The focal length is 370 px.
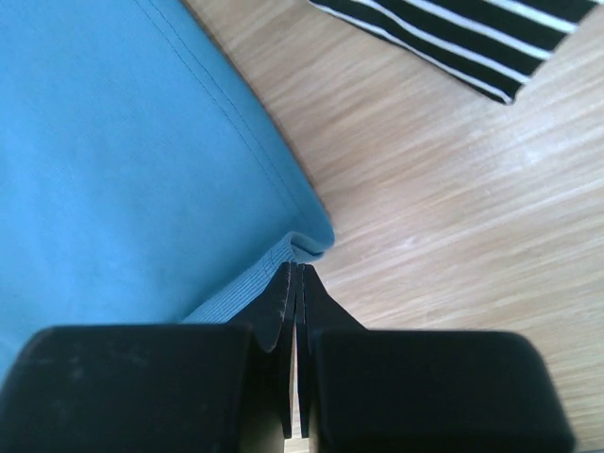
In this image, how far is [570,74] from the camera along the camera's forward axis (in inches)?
5.73

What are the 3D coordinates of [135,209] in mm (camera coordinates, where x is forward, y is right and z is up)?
(191, -87, 9)

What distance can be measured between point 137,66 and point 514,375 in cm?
19.2

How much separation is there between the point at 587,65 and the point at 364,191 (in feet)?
0.331

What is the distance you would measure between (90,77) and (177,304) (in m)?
0.129

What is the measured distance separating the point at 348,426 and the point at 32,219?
0.836ft

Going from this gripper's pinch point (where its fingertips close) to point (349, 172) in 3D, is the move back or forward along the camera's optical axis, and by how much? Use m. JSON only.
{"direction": "forward", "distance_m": 0.030}

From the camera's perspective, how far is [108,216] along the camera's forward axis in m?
0.197

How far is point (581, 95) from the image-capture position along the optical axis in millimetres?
148

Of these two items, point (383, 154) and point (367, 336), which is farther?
point (383, 154)

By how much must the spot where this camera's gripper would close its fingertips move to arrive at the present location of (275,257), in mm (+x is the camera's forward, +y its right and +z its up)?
(14, -10, 4)

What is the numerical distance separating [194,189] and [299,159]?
53mm

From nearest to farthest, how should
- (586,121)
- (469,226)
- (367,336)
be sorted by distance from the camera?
(367,336), (586,121), (469,226)

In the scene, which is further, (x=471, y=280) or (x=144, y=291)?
(x=144, y=291)

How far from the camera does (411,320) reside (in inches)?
8.19

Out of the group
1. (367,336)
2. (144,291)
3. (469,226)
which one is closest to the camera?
(367,336)

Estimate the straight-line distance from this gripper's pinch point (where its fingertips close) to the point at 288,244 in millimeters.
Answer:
18

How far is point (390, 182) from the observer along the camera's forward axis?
0.584ft

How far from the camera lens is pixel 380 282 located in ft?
0.662

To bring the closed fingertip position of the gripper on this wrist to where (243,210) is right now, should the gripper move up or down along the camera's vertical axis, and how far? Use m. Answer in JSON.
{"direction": "up", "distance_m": 0.025}

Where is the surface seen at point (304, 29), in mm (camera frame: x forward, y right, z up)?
(158, 0, 84)

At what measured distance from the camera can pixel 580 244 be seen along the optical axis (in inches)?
6.78

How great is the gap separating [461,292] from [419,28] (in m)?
0.130

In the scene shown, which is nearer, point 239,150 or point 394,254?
point 239,150

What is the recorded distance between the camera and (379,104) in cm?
16.4

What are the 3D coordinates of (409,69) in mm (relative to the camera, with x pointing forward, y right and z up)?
(156, 45, 67)

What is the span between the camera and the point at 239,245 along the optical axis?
191 mm
